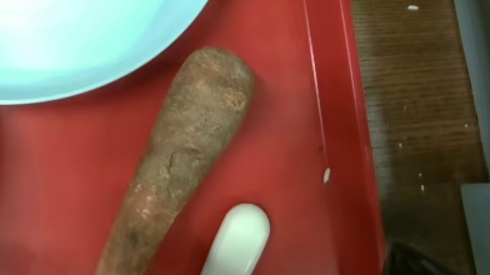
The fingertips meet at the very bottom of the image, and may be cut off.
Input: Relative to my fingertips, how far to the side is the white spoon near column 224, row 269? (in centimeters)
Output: Right 1.6 cm.
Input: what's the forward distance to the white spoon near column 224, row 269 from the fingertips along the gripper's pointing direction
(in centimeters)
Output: 5.6 cm.
